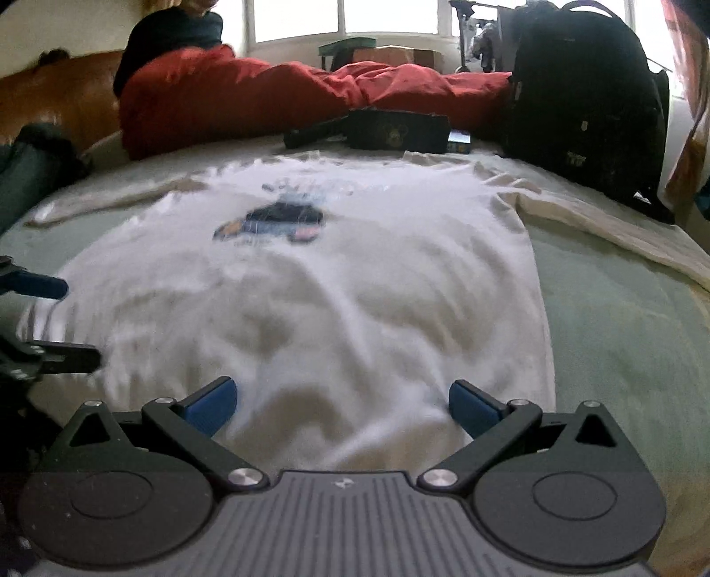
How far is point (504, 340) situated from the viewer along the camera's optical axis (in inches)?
6.46

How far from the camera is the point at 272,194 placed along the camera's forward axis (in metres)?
0.35

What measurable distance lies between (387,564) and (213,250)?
10.03 inches

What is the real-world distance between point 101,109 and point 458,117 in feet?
4.80

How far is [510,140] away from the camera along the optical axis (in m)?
0.58

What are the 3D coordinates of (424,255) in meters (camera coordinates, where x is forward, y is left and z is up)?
(0.226, -0.057, 0.035)

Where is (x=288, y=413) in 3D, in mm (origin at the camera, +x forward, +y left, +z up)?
(140, 24, -48)

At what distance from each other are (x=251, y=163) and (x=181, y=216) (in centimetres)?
23.6

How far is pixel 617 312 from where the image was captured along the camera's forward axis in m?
0.18

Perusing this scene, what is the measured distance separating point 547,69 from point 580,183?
256 millimetres

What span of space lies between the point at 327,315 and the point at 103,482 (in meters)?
0.14

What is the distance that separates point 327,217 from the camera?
28.5 cm

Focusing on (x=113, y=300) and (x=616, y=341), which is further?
(x=113, y=300)

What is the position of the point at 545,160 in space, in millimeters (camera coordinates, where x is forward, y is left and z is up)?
(527, -406, 291)

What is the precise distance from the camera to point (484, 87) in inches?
26.11

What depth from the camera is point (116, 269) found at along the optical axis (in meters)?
0.24

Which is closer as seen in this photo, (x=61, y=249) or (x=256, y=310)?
(x=256, y=310)

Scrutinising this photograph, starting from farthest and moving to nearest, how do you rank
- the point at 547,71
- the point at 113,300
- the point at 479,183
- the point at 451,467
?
the point at 547,71 > the point at 479,183 > the point at 113,300 > the point at 451,467

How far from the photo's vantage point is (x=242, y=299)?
0.643ft

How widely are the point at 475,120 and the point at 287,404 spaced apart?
32.71 inches

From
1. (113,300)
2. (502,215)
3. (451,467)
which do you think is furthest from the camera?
(502,215)

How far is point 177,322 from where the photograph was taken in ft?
0.60

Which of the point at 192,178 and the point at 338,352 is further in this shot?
the point at 192,178
